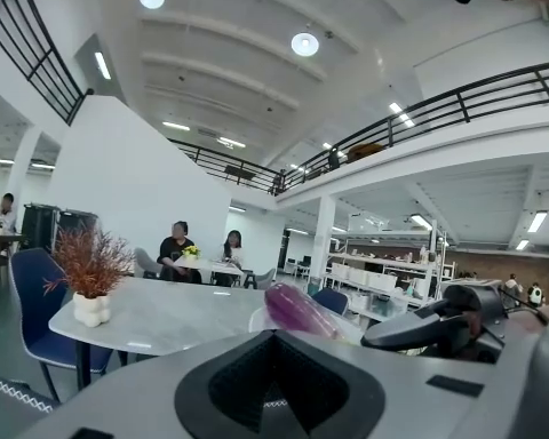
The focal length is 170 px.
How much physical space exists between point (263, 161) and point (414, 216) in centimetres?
675.9

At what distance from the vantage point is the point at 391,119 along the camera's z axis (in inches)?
109.62

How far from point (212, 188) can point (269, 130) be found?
5.302 metres

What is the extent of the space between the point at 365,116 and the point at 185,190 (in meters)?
5.915

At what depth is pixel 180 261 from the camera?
1658mm

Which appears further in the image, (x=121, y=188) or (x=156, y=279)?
(x=121, y=188)

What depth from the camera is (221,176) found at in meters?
5.397

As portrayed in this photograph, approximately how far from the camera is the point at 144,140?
9.762 feet

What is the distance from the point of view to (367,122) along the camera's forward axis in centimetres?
541.2

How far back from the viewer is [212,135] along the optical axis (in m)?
7.508

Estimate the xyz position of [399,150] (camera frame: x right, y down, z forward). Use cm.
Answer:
(186.0, -109.4, 225.8)

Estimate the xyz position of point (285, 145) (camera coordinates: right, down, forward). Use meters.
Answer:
(0.426, -2.912, 6.698)

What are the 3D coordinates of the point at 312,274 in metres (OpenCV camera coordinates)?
(0.798, 1.131, 3.394)

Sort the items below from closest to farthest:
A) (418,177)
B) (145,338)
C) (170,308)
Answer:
1. (145,338)
2. (170,308)
3. (418,177)

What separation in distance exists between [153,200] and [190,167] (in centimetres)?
99.4

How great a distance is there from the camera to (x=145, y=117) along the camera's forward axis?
234.22 inches

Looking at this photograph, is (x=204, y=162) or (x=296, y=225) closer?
(x=204, y=162)

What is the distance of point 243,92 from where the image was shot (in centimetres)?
566.0

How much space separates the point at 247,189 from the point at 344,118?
418.4 centimetres

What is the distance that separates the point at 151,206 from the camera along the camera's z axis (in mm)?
2934

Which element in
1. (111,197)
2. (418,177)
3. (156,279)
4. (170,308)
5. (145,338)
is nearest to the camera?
(145,338)

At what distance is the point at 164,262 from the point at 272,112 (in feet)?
22.101

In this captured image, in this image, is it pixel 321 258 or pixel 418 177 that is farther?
pixel 321 258
